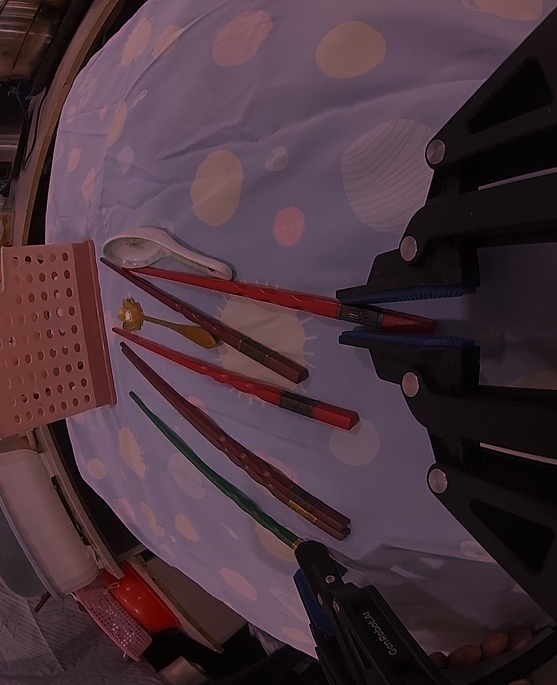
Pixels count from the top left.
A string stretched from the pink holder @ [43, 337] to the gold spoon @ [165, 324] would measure 14.8 cm.
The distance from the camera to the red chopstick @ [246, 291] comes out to 15.9 cm.
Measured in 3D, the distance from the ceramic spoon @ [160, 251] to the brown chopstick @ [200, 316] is 6.2 cm.
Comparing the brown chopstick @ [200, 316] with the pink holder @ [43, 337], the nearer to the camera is the brown chopstick.
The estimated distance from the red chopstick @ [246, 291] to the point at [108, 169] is 19.9 cm.
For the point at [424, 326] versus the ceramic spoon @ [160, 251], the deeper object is the ceramic spoon @ [160, 251].
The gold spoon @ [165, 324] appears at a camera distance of 21.5 cm.
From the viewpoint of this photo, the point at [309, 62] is 10.6 cm away.
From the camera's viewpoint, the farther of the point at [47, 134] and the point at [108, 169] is the point at [47, 134].
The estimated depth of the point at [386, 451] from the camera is 12.9 cm.
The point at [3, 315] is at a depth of 20.5 cm.
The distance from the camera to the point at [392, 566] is 13.5 cm.
